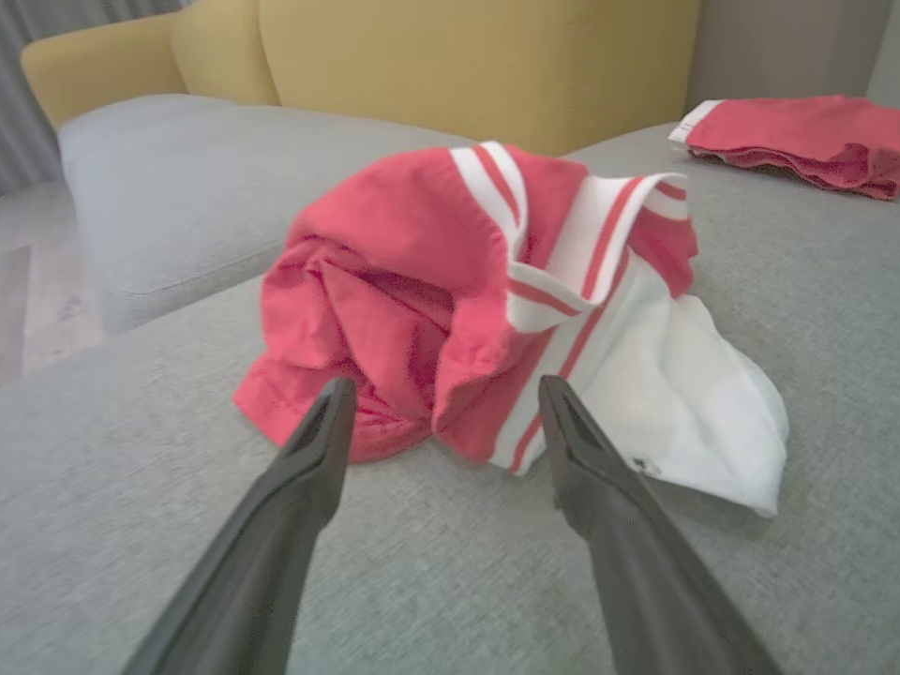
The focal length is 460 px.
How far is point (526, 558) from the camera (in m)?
0.135
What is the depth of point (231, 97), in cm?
164.1
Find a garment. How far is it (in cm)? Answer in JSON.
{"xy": [482, 270], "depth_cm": 13.5}
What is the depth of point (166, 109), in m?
1.405
